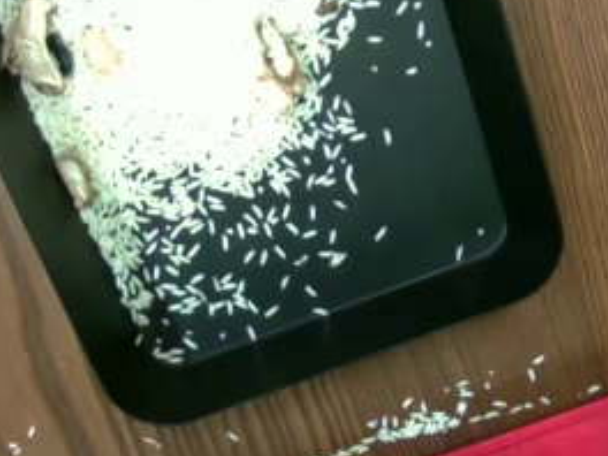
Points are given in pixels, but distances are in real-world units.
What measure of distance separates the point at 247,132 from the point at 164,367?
10.6 cm

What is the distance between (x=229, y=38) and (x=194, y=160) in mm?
50

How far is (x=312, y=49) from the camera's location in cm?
30.7

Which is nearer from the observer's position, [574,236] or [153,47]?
[153,47]

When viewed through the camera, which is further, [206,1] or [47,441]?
[47,441]

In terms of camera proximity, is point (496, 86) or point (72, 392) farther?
point (72, 392)

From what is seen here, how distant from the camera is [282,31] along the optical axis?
0.305 m

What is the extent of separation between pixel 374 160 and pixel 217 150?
6.4 centimetres

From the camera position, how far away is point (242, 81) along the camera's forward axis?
0.308m

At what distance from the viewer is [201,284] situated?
321 millimetres

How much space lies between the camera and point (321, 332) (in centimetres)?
32.1

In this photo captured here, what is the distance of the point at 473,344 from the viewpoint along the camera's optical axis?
333mm

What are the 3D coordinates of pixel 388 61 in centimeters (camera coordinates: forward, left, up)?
(30.8, -3.5, 6.7)

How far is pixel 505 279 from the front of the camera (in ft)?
1.022

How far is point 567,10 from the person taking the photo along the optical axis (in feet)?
1.015

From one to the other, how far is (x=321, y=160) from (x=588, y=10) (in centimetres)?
12.7

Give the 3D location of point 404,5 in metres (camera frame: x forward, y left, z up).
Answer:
(0.305, -0.041, 0.089)

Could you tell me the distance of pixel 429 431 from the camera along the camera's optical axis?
0.339 meters

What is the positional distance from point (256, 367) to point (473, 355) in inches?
3.88

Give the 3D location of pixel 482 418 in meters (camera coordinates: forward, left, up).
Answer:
(0.339, -0.084, -0.089)

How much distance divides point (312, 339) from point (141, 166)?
0.329 ft
